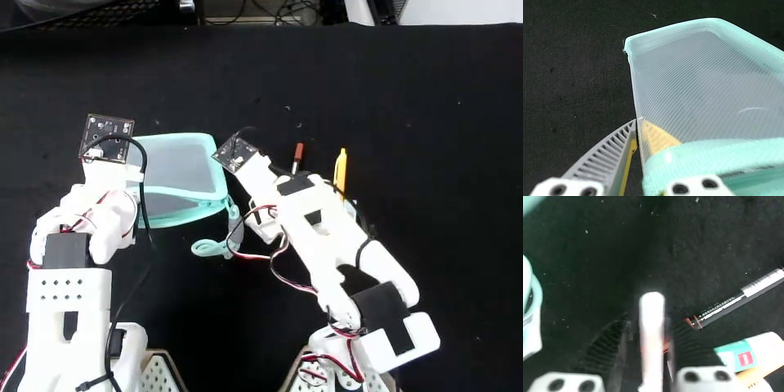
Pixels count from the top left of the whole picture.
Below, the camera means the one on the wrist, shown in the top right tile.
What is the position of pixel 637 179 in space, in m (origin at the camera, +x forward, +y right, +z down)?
(0.213, -0.014, 0.096)

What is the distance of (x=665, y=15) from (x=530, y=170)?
252 millimetres

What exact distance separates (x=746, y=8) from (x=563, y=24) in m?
0.229

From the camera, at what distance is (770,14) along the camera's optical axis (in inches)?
8.50

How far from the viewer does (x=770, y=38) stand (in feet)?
0.698

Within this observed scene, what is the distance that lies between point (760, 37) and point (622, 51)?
16.3 centimetres

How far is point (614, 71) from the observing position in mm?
229

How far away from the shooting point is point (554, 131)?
0.748ft

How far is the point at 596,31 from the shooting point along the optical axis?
237 millimetres

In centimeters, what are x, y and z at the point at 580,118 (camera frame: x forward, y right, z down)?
(22.6, -8.3, 2.8)

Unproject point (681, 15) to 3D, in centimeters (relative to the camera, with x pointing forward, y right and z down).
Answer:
(22.8, 3.9, -9.8)

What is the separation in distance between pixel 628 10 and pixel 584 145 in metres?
0.175

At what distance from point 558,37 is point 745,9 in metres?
0.235

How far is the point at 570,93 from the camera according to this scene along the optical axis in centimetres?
23.1

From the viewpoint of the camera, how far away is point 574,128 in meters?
0.226

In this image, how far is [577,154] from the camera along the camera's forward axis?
222 mm

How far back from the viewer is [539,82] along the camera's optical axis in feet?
0.779

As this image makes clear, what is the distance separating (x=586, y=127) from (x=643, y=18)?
6.01 inches
